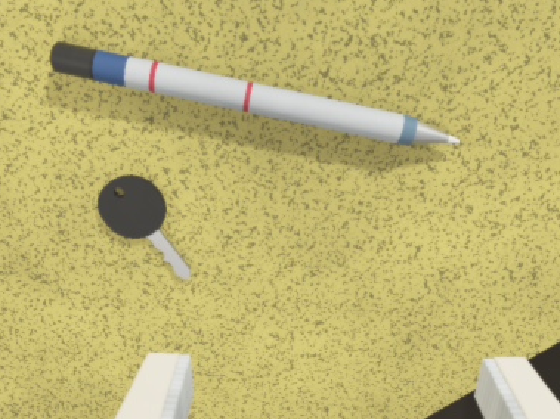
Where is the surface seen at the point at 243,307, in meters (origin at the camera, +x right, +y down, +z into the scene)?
(-0.016, 0.042, 0.218)

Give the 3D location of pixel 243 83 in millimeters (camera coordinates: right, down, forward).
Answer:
(-12, -41, 172)

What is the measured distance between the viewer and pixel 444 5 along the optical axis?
168 mm

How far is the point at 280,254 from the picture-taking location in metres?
0.21

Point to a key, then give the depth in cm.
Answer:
[139, 216], 19.7 cm

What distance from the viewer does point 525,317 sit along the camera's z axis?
0.22 metres

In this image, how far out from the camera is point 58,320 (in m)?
0.22

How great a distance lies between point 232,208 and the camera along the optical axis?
199 millimetres

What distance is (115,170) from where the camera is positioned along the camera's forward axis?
7.60 inches

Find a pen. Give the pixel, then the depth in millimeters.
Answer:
(241, 95), 171 millimeters

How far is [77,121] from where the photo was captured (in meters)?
0.19

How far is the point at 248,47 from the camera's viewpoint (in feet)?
0.57
